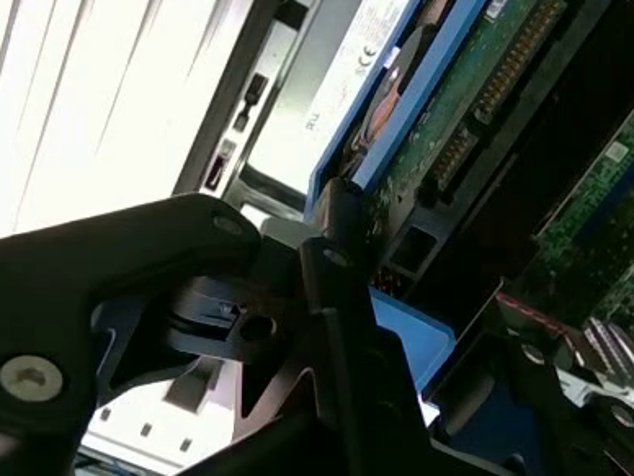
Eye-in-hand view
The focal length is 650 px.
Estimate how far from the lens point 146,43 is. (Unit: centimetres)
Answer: 45.3
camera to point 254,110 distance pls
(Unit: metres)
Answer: 0.297
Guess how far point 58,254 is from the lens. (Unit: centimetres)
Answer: 8.9
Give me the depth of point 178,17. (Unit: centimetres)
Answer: 44.4
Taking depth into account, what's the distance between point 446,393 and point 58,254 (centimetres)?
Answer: 8.1
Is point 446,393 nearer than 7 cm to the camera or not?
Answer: Nope.
